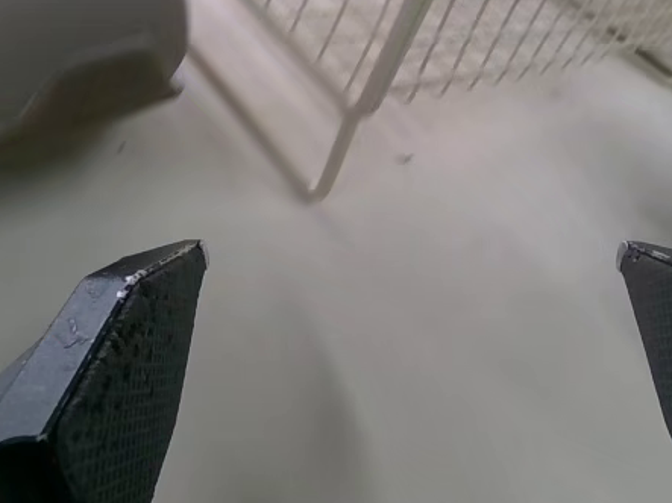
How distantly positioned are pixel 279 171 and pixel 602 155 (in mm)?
148

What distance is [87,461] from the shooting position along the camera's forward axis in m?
0.063

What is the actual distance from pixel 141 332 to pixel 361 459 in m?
0.068

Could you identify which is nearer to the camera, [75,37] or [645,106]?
[75,37]

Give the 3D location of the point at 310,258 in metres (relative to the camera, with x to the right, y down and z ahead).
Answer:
(-0.007, 0.002, 0.158)

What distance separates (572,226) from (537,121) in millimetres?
61

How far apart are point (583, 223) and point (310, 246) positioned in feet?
0.351

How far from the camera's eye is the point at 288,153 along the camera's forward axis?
0.602ft

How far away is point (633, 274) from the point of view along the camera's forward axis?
0.097 m

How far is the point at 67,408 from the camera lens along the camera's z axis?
6.0 centimetres

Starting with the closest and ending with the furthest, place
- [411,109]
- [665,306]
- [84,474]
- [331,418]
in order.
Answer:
[84,474]
[665,306]
[331,418]
[411,109]

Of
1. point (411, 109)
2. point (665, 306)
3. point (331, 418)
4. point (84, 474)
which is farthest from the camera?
point (411, 109)

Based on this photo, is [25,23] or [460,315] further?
[460,315]

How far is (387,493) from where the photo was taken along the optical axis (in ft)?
0.406

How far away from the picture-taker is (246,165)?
0.571 ft

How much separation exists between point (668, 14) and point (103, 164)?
0.882ft

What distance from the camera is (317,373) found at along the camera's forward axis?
13.6 cm

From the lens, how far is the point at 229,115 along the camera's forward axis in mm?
187

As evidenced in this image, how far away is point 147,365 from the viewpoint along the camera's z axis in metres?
0.077

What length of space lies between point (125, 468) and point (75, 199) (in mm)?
90

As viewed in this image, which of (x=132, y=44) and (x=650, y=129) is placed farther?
(x=650, y=129)

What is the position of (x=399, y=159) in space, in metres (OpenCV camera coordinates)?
(0.021, -0.031, 0.198)

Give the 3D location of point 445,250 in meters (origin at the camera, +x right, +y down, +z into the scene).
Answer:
(0.033, 0.000, 0.177)
